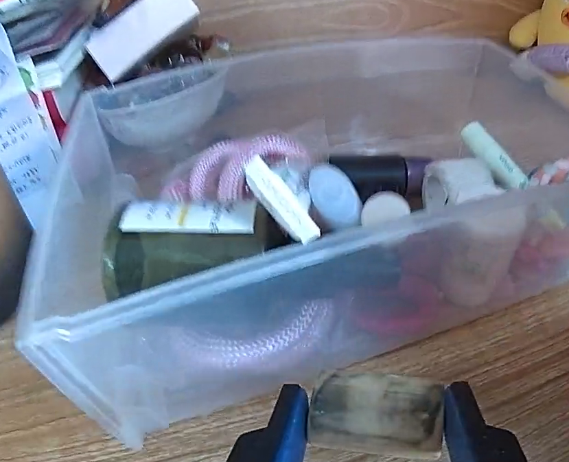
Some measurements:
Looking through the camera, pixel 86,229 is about 15.9cm away.
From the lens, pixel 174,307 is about 10.3cm away.
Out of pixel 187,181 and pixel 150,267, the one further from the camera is pixel 187,181.
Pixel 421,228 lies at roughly 11.2cm from the camera.
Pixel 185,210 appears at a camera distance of 12.5cm.
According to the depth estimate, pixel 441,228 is 11.5cm from the camera.
